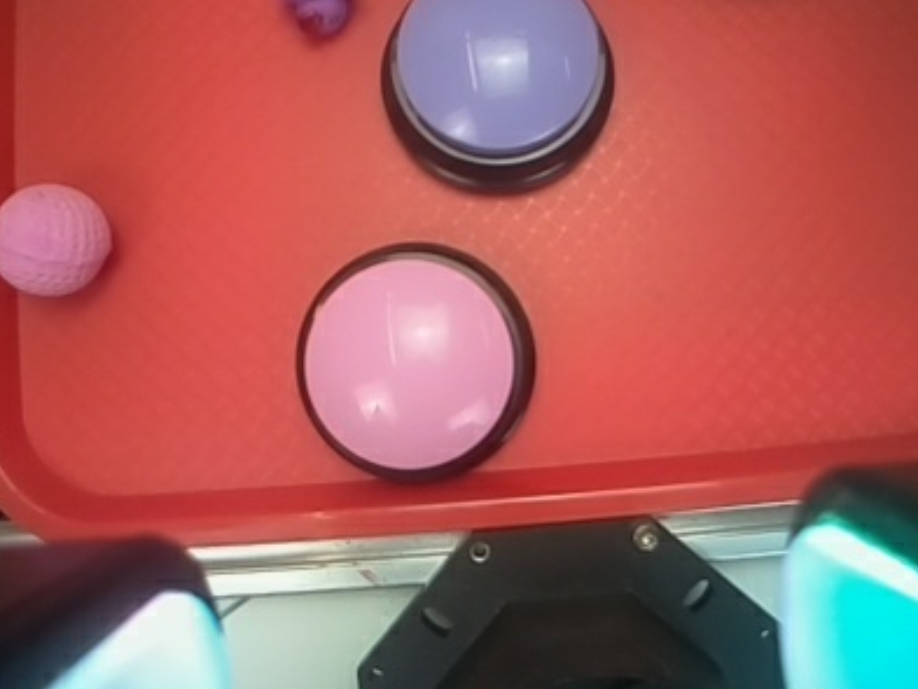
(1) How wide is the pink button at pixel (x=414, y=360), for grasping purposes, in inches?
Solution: around 3.2 in
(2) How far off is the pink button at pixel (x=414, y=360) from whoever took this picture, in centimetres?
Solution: around 25.9 cm
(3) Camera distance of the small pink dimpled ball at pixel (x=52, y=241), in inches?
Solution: around 10.5 in
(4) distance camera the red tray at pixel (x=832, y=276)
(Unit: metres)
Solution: around 0.297 m
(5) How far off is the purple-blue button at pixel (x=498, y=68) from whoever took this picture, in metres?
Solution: around 0.270 m
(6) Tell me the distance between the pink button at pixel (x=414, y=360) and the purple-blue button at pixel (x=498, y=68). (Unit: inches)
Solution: around 4.2 in
